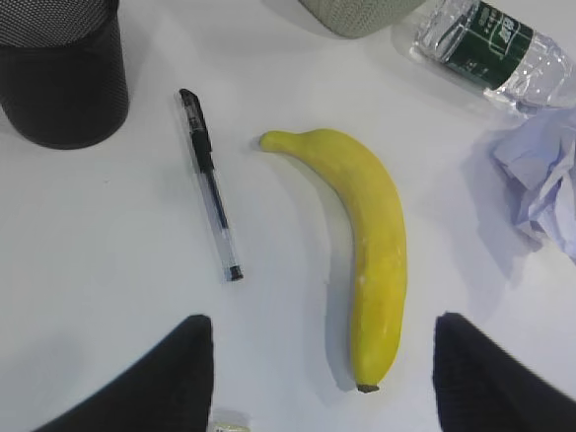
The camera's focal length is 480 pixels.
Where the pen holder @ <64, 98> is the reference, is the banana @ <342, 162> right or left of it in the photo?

Right.

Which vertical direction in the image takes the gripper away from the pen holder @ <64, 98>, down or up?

Down.

